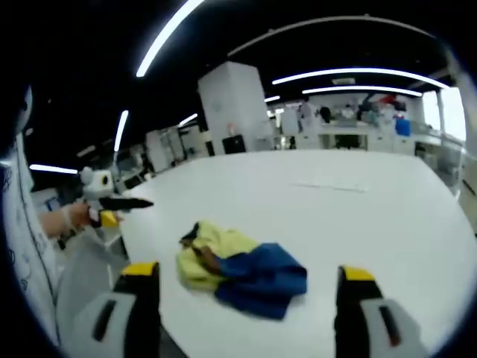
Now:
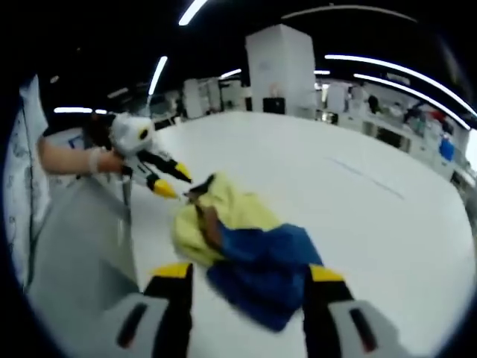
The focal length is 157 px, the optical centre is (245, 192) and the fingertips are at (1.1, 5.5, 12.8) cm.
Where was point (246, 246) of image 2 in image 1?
[238, 266]
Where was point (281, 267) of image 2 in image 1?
[266, 271]
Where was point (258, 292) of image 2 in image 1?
[256, 293]
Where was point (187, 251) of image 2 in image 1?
[193, 283]
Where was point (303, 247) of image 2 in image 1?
[279, 255]
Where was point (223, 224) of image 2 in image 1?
[217, 256]
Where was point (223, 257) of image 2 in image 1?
[223, 278]
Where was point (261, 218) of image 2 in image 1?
[243, 244]
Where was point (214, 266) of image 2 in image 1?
[219, 287]
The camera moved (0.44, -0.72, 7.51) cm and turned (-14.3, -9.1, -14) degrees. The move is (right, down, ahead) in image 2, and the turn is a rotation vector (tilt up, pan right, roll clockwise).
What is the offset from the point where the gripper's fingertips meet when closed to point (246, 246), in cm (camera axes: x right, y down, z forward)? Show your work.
Match in image 1: (238, 266)
Lens distortion: too large to triangulate
Depth by eye ≈ 17.1 cm
Right of the camera ≈ 0.2 cm
Down from the camera ≈ 6.2 cm
Offset = (right, down, depth) − fingertips = (0.2, 6.2, 17.1) − (1.1, 5.5, 12.8) = (-0.9, 0.7, 4.3) cm
Is that point where the fingertips would close? no
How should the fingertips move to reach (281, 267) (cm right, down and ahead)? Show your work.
Match in image 1: (266, 271)
Lens distortion: too large to triangulate
Depth by eye ≈ 14.6 cm
Right of the camera ≈ 3.7 cm
Down from the camera ≈ 7.8 cm
Offset = (right, down, depth) − fingertips = (3.7, 7.8, 14.6) − (1.1, 5.5, 12.8) = (2.6, 2.3, 1.8) cm
Is that point where the fingertips would close? no
